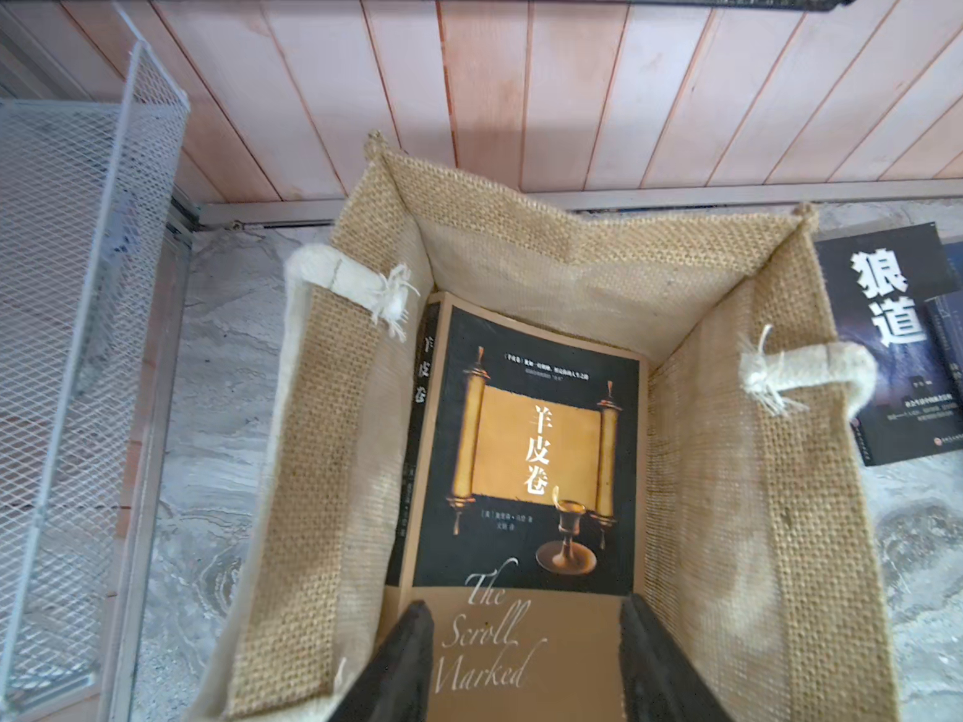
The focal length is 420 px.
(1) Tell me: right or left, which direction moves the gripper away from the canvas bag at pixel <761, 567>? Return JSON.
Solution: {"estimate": "left"}
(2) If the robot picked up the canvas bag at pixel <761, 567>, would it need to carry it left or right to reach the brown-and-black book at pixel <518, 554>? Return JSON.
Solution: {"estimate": "left"}
